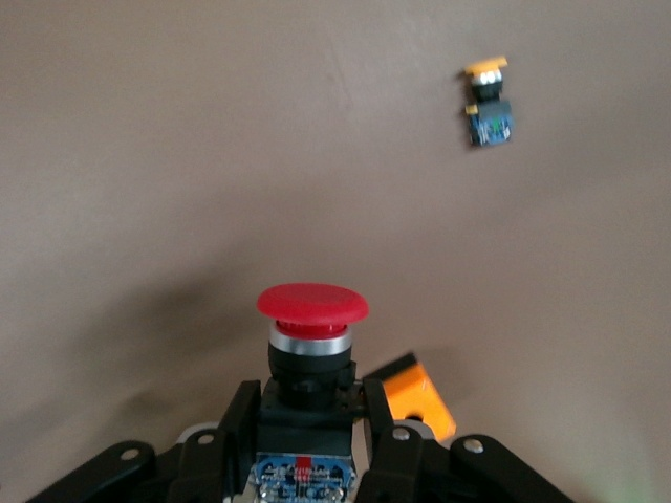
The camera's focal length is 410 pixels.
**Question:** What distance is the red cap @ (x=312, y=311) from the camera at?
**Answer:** 13.2 cm

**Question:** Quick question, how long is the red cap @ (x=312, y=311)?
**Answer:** 3.6 cm

